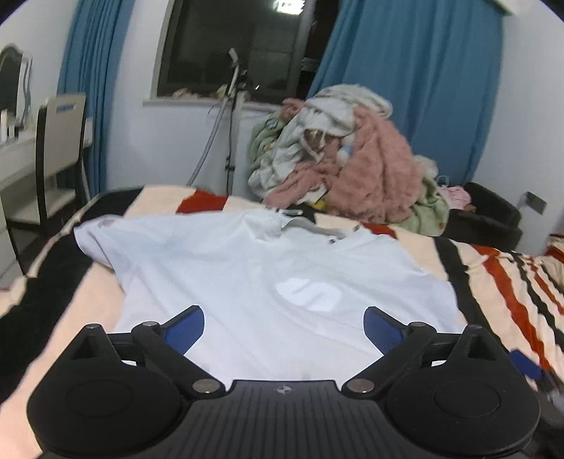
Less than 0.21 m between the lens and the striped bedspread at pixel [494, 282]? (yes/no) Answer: No
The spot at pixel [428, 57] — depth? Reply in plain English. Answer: The spot at pixel [428, 57] is at a depth of 1.22 m.
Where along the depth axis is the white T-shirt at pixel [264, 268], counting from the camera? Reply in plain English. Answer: The distance between the lens and the white T-shirt at pixel [264, 268] is 0.41 m.
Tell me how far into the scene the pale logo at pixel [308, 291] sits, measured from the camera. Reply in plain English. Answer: The pale logo at pixel [308, 291] sits 0.39 m from the camera.
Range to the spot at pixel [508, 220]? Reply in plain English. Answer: From the lens, the spot at pixel [508, 220] is about 1.20 m away.
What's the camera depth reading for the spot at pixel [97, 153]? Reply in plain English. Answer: The spot at pixel [97, 153] lies at roughly 1.39 m from the camera.
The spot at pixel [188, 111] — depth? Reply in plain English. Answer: The range from the camera to the spot at pixel [188, 111] is 1.43 m.
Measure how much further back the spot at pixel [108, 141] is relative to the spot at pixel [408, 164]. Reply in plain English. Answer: The camera's distance to the spot at pixel [108, 141] is greater than its distance to the spot at pixel [408, 164] by 0.35 m.
